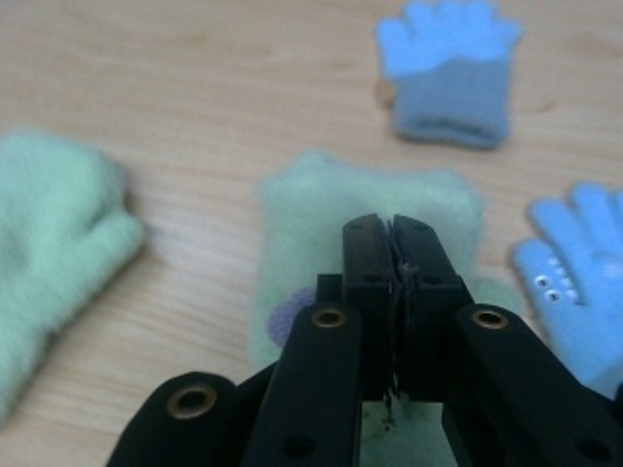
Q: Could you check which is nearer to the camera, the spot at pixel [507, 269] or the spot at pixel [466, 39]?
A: The spot at pixel [507, 269]
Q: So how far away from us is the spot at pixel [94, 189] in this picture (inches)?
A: 6.8 inches
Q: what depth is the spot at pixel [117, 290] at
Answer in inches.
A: 6.9 inches
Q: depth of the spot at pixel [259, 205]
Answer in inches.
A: 7.7 inches
